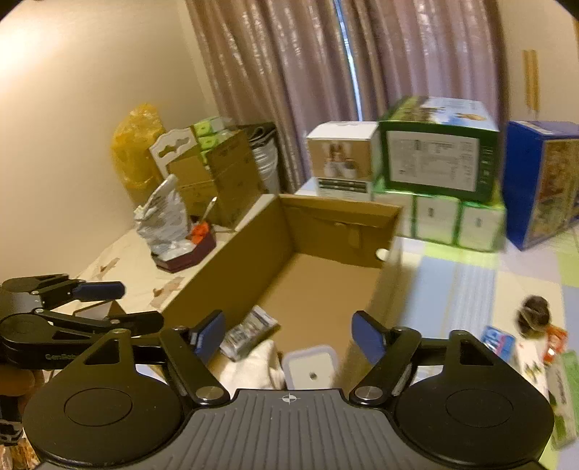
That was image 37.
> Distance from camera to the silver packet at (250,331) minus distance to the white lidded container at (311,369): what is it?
The range offset of the silver packet at (250,331) beyond the white lidded container at (311,369) is 85mm.
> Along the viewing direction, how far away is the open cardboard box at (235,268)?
The z-distance from the camera to the open cardboard box at (235,268) is 405mm.
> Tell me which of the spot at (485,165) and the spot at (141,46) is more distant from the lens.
Ranking the spot at (485,165) and the spot at (141,46) by depth, the farther comes out as the spot at (141,46).
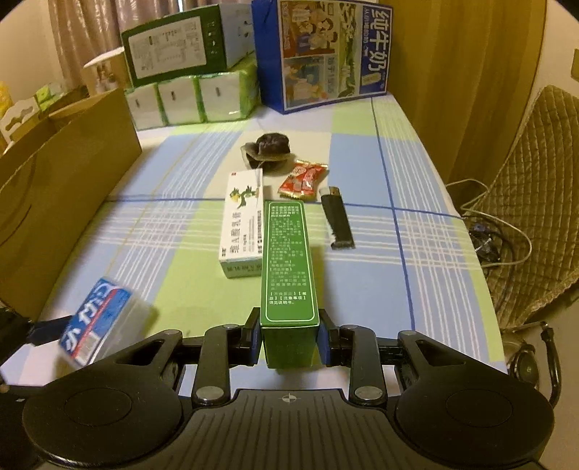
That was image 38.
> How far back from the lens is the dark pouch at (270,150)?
The dark pouch at (270,150) lies at roughly 319mm from the camera.
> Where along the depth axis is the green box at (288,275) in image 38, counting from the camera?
The green box at (288,275) in image 38 is at a depth of 136mm.
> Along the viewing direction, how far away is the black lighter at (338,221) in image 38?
Looking through the camera, the black lighter at (338,221) in image 38 is about 272mm away.
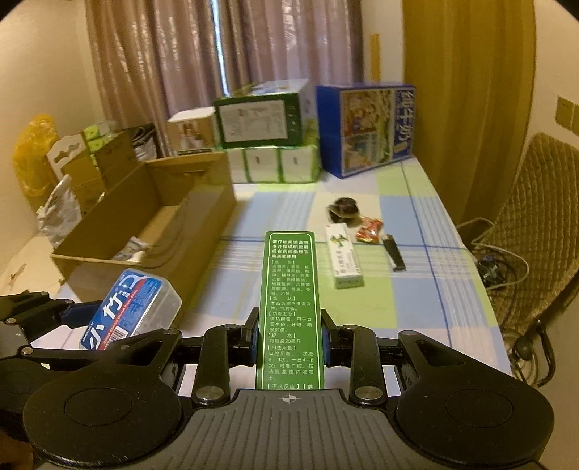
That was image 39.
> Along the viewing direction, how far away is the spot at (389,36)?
The photo places the spot at (389,36) at a depth of 662mm.
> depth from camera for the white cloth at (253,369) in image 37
The distance from the camera to the white cloth at (253,369) in image 37 comes out to 305mm.
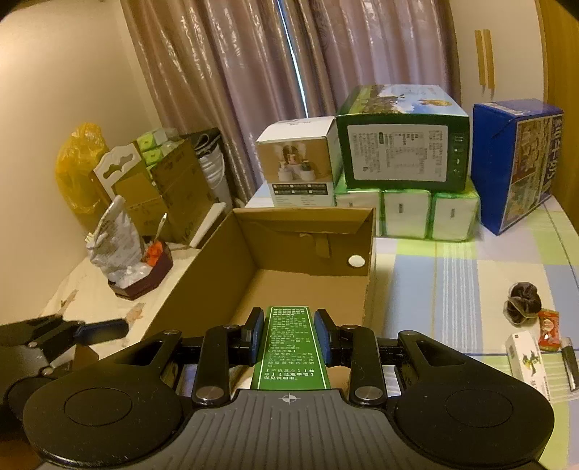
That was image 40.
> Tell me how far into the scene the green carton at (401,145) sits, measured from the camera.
Judging by eye, the green carton at (401,145) is 362mm from the camera.
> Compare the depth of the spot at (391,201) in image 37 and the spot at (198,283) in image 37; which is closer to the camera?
In the comparison between the spot at (391,201) in image 37 and the spot at (198,283) in image 37, the closer to the camera is the spot at (198,283) in image 37.
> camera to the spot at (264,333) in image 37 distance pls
Looking through the camera, the spot at (264,333) in image 37 is about 389mm away.
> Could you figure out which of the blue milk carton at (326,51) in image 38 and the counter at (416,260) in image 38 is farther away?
As for the blue milk carton at (326,51) in image 38 and the counter at (416,260) in image 38, the farther away is the blue milk carton.
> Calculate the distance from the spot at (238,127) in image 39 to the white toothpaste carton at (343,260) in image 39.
The Euclidean distance from the spot at (238,127) in image 39 to the white toothpaste carton at (343,260) in image 39 measures 414mm.
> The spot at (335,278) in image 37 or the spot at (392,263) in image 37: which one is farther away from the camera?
Of the spot at (335,278) in image 37 and the spot at (392,263) in image 37, the more remote from the camera is the spot at (335,278) in image 37.
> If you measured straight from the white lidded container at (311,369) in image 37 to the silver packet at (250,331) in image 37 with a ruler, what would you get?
Taking depth into account, the white lidded container at (311,369) in image 37 and the silver packet at (250,331) in image 37 are 121mm apart.
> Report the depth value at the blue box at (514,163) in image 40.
Along the camera's viewing axis, the blue box at (514,163) in image 40 is 311mm out.
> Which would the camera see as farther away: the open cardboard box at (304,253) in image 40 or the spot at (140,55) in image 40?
Between the open cardboard box at (304,253) in image 40 and the spot at (140,55) in image 40, the one lying at greater depth is the spot at (140,55) in image 40.
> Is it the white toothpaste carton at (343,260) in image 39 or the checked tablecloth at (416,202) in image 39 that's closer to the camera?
When the white toothpaste carton at (343,260) in image 39 and the checked tablecloth at (416,202) in image 39 are compared by distance to the camera, the closer is the white toothpaste carton.
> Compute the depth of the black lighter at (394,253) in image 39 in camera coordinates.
Along the camera's viewing axis, the black lighter at (394,253) in image 39 is 442mm out.
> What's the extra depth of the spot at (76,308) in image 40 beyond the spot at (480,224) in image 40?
The spot at (76,308) in image 40 sits deeper in the scene than the spot at (480,224) in image 40, by 563mm.
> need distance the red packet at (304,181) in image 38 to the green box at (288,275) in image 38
In the real scene, the red packet at (304,181) in image 38 and the green box at (288,275) in image 38 are separated by 194mm, point to point.
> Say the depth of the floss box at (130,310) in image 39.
The estimated depth of the floss box at (130,310) in image 39 from the camera is 173mm.
